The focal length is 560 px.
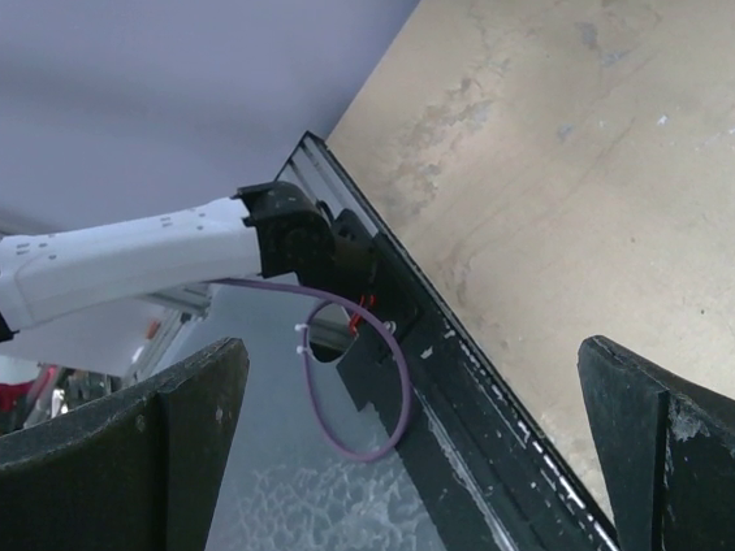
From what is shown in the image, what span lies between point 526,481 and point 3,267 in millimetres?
413

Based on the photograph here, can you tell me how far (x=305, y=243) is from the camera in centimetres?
50.5

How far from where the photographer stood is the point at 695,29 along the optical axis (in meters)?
0.400

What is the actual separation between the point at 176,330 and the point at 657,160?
76.3 cm

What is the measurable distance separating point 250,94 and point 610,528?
639mm

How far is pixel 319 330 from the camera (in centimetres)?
62.5

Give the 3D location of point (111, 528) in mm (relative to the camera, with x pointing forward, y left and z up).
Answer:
(87, 38, -38)

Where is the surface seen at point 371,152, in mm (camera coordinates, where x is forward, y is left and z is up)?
(680, -6, 147)

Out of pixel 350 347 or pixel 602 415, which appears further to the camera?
pixel 350 347

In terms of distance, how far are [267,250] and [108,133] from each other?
0.343 metres

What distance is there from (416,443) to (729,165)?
31.7 cm

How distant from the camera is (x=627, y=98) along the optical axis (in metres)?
0.429

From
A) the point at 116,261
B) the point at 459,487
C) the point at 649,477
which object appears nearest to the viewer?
the point at 649,477

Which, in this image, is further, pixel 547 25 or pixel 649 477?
pixel 547 25

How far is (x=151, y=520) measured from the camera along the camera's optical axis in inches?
3.89

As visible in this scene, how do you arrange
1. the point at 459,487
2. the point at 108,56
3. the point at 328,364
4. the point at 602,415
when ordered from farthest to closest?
1. the point at 108,56
2. the point at 328,364
3. the point at 459,487
4. the point at 602,415

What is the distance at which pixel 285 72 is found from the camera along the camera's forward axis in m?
0.738

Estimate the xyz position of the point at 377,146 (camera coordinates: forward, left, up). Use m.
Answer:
(0.674, -0.014, 0.153)

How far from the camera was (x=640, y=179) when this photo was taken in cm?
39.7

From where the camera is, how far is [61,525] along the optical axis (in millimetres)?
75

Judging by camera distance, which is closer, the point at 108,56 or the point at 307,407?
the point at 307,407

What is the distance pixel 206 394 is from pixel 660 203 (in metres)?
0.362

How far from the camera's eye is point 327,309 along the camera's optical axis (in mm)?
631
